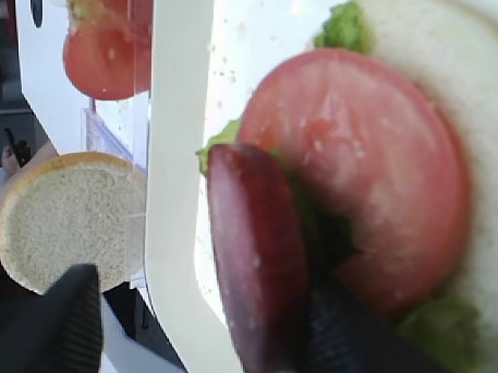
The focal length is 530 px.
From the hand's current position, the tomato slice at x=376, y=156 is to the right.
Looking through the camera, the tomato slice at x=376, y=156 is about 113 mm away.
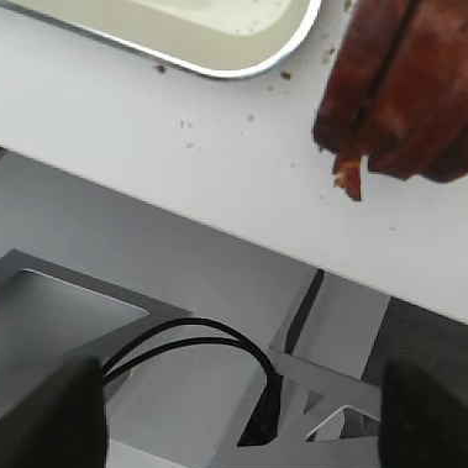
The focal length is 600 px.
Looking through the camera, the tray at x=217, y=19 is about 204 mm away.
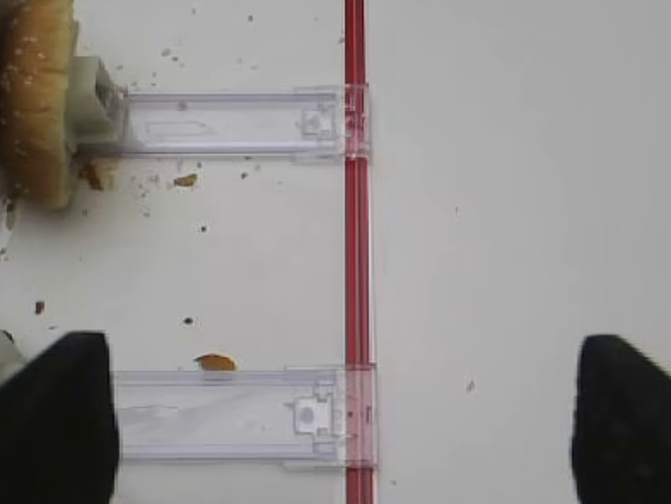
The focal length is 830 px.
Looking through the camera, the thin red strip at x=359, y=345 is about 340 mm away.
